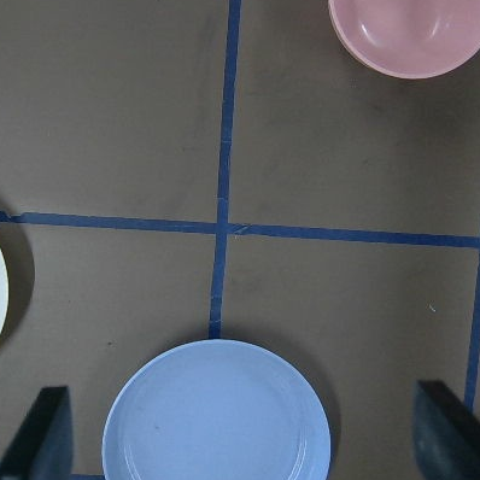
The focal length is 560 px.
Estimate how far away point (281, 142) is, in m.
0.496
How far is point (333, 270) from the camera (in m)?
0.505
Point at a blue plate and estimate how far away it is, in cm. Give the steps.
Pixel: (220, 411)
Edge pixels: (110, 411), (323, 411)
Apparent span = 323 - 110 = 213 px
True span ≈ 18.7 cm
Depth = focal length × true span / apparent span = 560 × 18.7 / 213 = 49.2 cm
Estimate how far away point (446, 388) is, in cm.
13.9
